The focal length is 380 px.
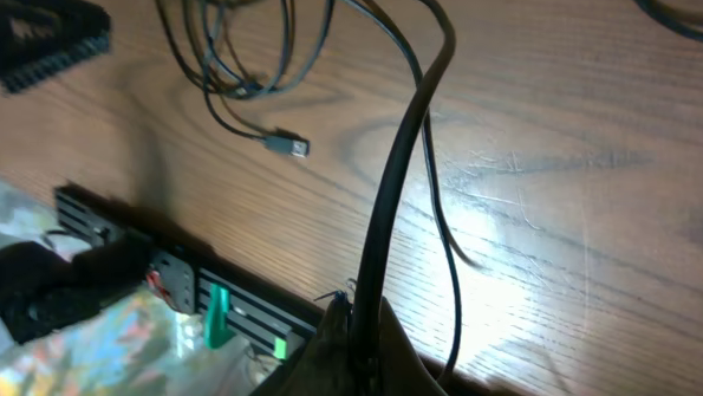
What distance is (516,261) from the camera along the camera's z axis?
26.4 centimetres

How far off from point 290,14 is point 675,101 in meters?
0.261

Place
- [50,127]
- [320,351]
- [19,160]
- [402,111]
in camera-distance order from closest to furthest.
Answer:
[320,351] → [402,111] → [50,127] → [19,160]

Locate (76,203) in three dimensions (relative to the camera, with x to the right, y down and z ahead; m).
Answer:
(-0.373, 0.008, 0.515)

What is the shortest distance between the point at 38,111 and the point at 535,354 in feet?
2.240

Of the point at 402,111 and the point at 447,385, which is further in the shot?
the point at 447,385

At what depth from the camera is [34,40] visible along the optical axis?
216 mm

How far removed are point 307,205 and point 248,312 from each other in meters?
0.137

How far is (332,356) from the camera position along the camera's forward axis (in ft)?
0.220

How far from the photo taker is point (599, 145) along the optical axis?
22.3cm

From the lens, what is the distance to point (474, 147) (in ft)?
0.849

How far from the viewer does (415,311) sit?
315 mm

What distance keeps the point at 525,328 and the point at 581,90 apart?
16.4cm

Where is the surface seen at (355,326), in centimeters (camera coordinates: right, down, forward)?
(0.1, 2.6, 7.7)

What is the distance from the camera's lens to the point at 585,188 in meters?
0.232

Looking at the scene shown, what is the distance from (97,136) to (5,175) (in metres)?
0.325

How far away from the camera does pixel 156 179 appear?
445mm

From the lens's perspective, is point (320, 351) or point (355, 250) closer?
point (320, 351)

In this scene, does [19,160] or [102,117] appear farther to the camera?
[19,160]

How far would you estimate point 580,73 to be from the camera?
219mm

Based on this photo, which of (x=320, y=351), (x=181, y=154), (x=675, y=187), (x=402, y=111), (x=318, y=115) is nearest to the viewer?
(x=320, y=351)

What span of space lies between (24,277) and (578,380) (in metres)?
0.468

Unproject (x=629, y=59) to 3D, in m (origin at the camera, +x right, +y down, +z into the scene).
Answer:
(0.152, -0.076, 0.206)
